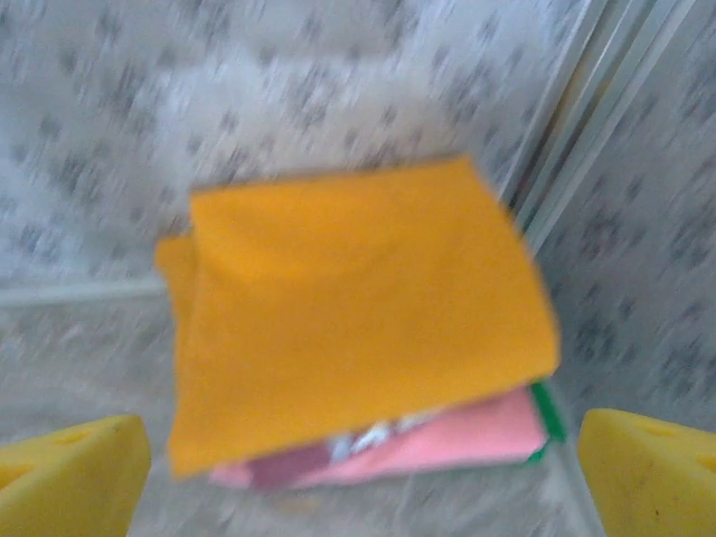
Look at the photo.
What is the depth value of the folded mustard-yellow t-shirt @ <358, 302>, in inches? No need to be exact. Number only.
11
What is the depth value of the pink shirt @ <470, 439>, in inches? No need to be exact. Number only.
11
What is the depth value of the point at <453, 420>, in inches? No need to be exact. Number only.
11
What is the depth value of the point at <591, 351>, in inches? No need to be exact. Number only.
14
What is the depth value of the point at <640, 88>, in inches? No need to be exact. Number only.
11
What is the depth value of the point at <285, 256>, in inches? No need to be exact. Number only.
12
